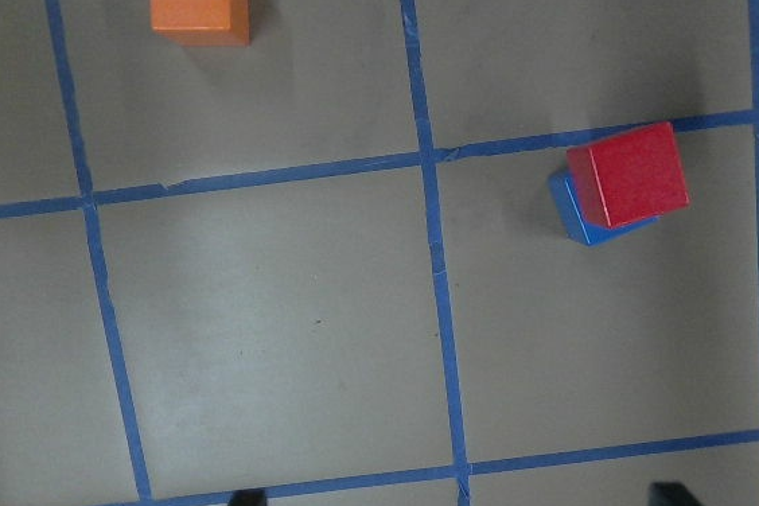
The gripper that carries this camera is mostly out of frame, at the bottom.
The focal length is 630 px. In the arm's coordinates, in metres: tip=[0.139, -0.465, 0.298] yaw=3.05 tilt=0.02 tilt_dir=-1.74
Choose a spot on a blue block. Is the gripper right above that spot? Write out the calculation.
Blue block: at (586, 233)
Going straight down, the gripper lands at: (424, 315)
Offset right in the image: about 0.105 m
Offset up in the image: about 0.059 m
Image right, in the arm's axes = (cos(yaw), sin(yaw)) = (cos(3.05), sin(3.05)) = (-0.996, 0.091)
Image up, in the arm's axes = (-sin(yaw), cos(yaw)) = (-0.091, -0.996)
Move = offset right * image right + offset up * image up = 0.105 * (-0.996, 0.091) + 0.059 * (-0.091, -0.996) = (-0.110, -0.049) m
New position = tip + move = (0.139, -0.465) + (-0.110, -0.049) = (0.029, -0.514) m
Length of the move = sqrt((-0.110)^2 + (-0.049)^2) = 0.120 m
Lined up (within 0.02 m)? 0.120 >= 0.02, so no
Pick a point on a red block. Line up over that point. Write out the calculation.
Red block: at (627, 174)
Going straight down, the gripper lands at: (424, 315)
Offset right in the image: about 0.114 m
Offset up in the image: about 0.093 m
Image right, in the arm's axes = (cos(yaw), sin(yaw)) = (cos(3.05), sin(3.05)) = (-0.996, 0.091)
Image up, in the arm's axes = (-sin(yaw), cos(yaw)) = (-0.091, -0.996)
Move = offset right * image right + offset up * image up = 0.114 * (-0.996, 0.091) + 0.093 * (-0.091, -0.996) = (-0.122, -0.082) m
New position = tip + move = (0.139, -0.465) + (-0.122, -0.082) = (0.017, -0.547) m
Length of the move = sqrt((-0.122)^2 + (-0.082)^2) = 0.147 m
Lined up to begin with (within 0.02 m)? 0.147 >= 0.02, so no
